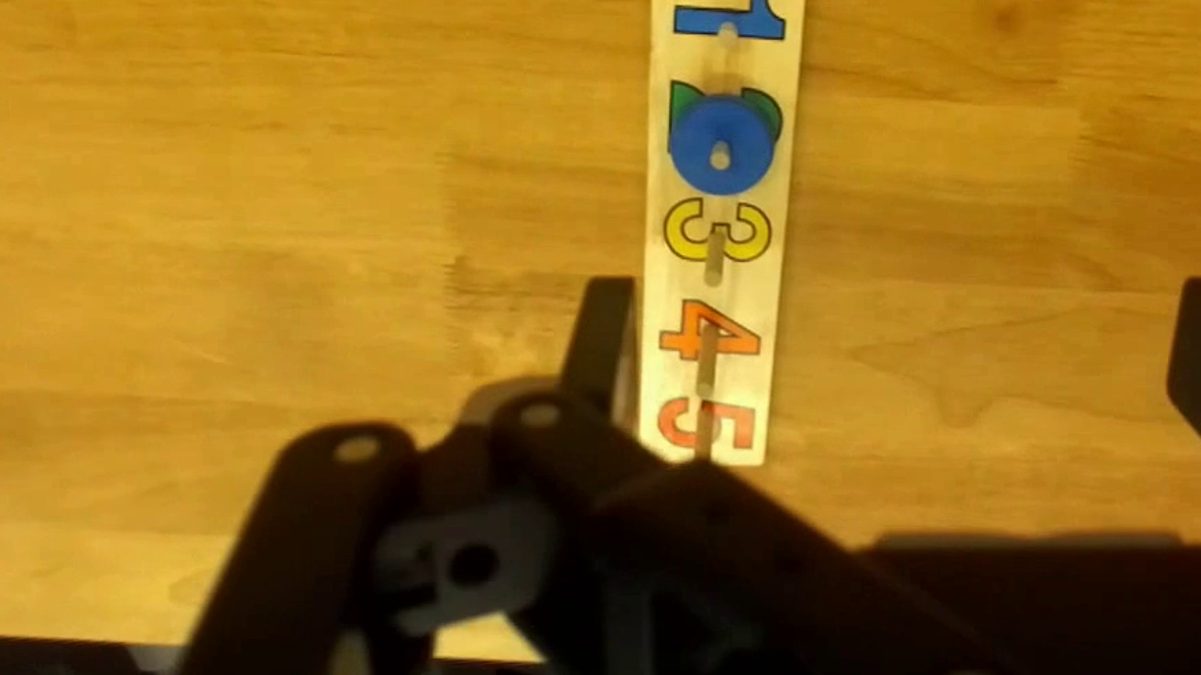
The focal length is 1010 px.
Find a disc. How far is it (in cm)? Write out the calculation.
Pixel: (749, 146)
Opposite edges: (685, 110), (757, 182)
Size in pixels = sqrt((757 - 685)^2 + (182 - 110)^2) = 102 px
Real size: about 3.7 cm
Depth = focal length * real size / size in pixels = 1010 * 3.7 / 102 = 36.6 cm
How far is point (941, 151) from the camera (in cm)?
38.1
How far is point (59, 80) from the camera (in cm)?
38.1
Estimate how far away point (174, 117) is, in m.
0.39
